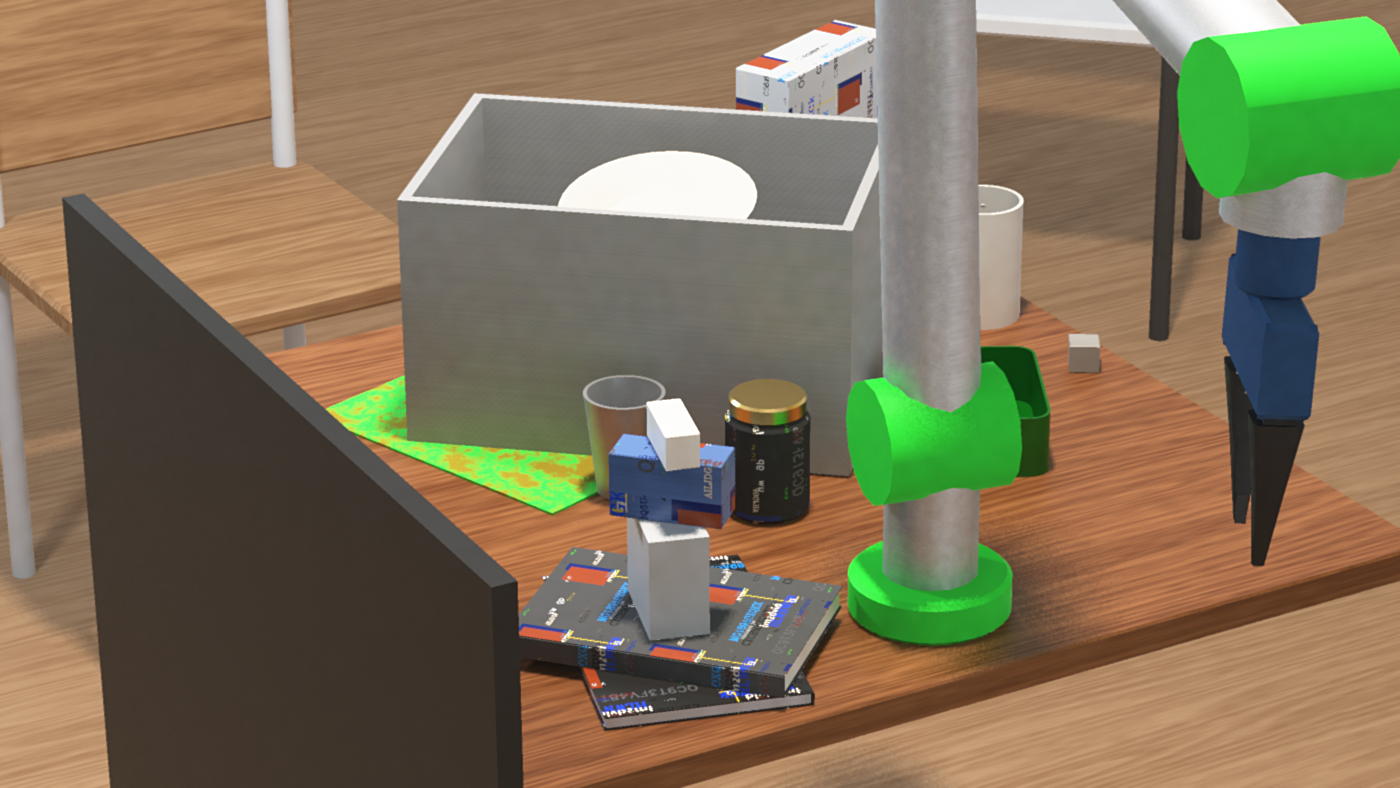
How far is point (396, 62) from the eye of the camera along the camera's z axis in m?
6.339

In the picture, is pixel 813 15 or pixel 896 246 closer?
pixel 896 246

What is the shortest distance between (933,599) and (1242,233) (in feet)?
2.161

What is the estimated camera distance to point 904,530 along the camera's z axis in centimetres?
287.2

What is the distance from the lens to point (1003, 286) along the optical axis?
3.413 metres

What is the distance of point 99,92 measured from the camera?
446.2 cm

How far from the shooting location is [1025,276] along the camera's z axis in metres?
5.480

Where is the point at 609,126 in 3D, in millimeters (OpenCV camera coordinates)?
(-80, -236, 3329)

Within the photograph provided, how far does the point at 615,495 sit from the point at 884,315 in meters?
0.242

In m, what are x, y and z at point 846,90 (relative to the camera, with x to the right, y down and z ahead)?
(0.135, -0.279, 3.475)

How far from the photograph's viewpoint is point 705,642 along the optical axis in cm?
282.5

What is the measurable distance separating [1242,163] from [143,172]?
3855mm

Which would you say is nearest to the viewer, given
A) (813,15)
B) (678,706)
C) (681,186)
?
(678,706)

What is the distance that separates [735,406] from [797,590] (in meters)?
0.201

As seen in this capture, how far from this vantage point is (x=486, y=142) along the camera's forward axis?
11.019ft

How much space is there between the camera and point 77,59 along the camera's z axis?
14.541 feet

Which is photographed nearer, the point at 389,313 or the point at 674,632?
the point at 674,632
